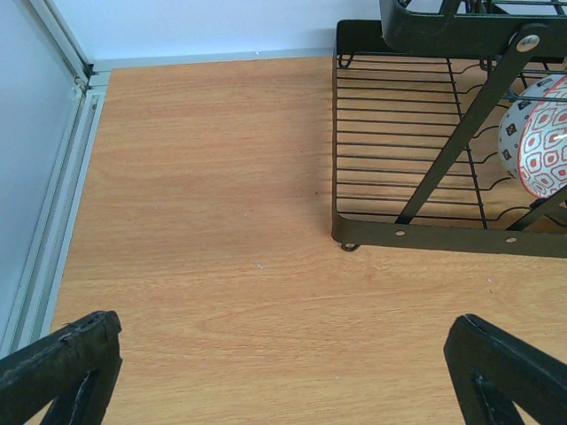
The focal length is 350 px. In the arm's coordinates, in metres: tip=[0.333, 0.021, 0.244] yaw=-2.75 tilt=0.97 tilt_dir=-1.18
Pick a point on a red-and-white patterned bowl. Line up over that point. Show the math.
Red-and-white patterned bowl: at (542, 150)
Spot straight below the gripper: (282, 382)
Gap right in the picture ≈ 0.230 m
Gap up in the picture ≈ 0.184 m
Picture right, in the arm's axes = (cos(yaw), sin(yaw)) = (cos(-2.75), sin(-2.75)) = (-0.924, -0.382)
Picture up, in the arm's axes = (-sin(yaw), cos(yaw)) = (0.382, -0.924)
Move = gap right × picture right + gap up × picture up = 0.230 × (-0.924, -0.382) + 0.184 × (0.382, -0.924) = (-0.142, -0.258) m
Goal = tip + move = (0.333, 0.021) + (-0.142, -0.258) = (0.191, -0.237) m
Distance to move = √((-0.142)² + (-0.258)²) = 0.294 m
Lined up before moving (within 0.02 m)? 0.294 ≥ 0.02, so no
